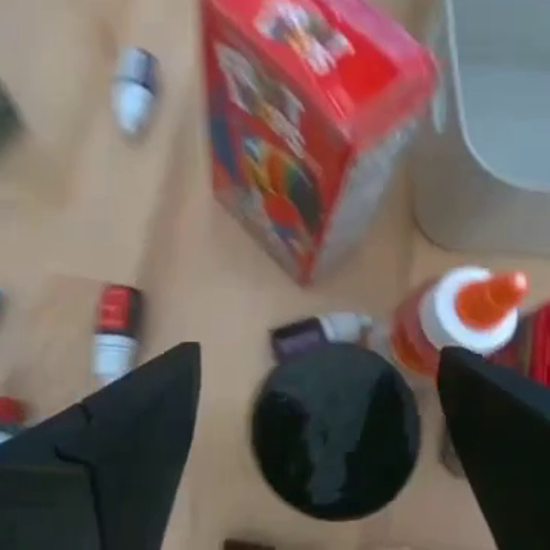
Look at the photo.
> If the gripper needs to retreat from the orange-tipped bottle at column 455, row 314, does it go left or right from the camera's viewpoint?
a: left b: right
a: left
> To put the orange-tipped bottle at column 455, row 314 at the image centre by turning the camera, should the camera turn right or left?
a: right b: left
a: right
